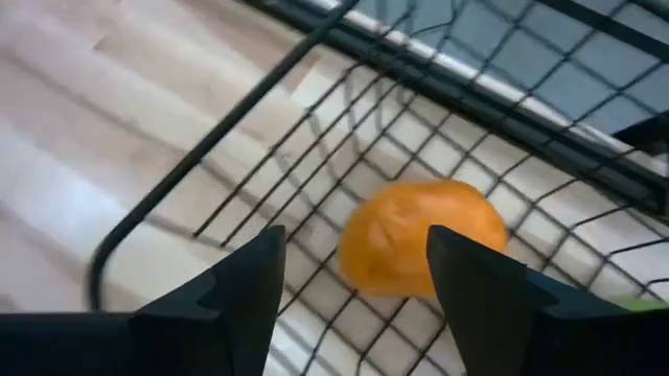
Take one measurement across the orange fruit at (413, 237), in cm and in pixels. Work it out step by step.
Physical size ≈ 8.6 cm
Endpoints: (348, 280), (481, 195)
Size in pixels = √((481 - 348)² + (280 - 195)²) = 158 px
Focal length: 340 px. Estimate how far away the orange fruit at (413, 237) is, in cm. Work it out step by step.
Distance = focal length × physical size / size in pixels = 340 × 8.6 / 158 = 18.5 cm
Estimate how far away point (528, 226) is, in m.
0.230
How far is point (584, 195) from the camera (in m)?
0.233
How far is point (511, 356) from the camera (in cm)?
6.6
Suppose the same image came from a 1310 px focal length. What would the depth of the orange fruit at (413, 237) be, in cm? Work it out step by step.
Distance = focal length × physical size / size in pixels = 1310 × 8.6 / 158 = 71.3 cm
